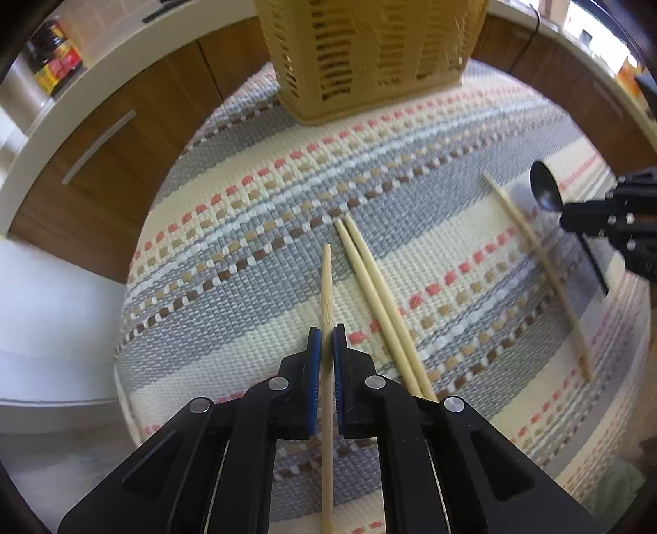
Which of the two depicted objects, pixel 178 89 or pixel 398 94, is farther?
pixel 178 89

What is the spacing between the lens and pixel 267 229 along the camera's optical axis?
0.151 meters

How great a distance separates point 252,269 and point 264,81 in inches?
7.75

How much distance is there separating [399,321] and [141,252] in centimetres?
18.7

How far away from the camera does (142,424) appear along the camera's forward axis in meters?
0.122

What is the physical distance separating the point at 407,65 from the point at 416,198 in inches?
4.38

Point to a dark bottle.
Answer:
(56, 62)

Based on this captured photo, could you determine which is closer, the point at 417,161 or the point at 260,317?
the point at 260,317

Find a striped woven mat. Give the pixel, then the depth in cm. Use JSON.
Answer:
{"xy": [411, 197], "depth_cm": 15.2}

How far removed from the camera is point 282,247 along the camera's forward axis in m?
0.147

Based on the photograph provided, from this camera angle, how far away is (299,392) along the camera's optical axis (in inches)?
3.09

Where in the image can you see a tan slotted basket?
(370, 54)

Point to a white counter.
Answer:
[103, 70]

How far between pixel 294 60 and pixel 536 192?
0.190 metres

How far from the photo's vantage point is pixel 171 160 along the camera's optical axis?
293 millimetres

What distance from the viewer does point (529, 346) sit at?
123mm

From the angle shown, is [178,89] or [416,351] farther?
[178,89]

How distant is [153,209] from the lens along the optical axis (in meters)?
0.162

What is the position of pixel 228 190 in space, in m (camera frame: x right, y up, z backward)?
(-0.069, 0.056, -0.159)

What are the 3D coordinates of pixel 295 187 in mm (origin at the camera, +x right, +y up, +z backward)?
(-22, 55, -158)

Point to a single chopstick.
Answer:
(550, 269)

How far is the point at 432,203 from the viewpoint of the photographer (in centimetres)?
15.0
